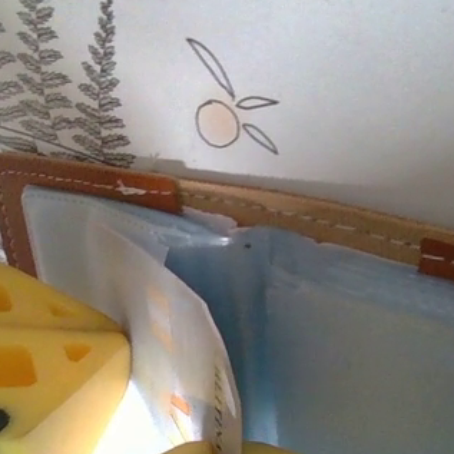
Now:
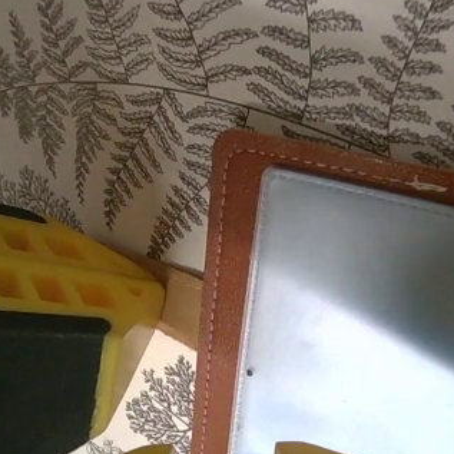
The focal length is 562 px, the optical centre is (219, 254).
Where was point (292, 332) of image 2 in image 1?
hidden
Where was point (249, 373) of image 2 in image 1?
hidden
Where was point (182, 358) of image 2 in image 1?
hidden
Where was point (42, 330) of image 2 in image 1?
moved
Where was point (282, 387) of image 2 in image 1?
hidden
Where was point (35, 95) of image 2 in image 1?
out of view
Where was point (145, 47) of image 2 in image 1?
out of view
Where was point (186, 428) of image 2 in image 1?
hidden
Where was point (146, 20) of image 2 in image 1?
out of view
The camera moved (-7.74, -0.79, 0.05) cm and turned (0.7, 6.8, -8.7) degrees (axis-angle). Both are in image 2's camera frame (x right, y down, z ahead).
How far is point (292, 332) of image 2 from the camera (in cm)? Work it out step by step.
Match in image 1: hidden, so can't triangulate
Depth by eye ≈ 13.0 cm
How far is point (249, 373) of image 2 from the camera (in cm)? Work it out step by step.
Match in image 1: hidden, so can't triangulate
Depth by eye ≈ 14.1 cm
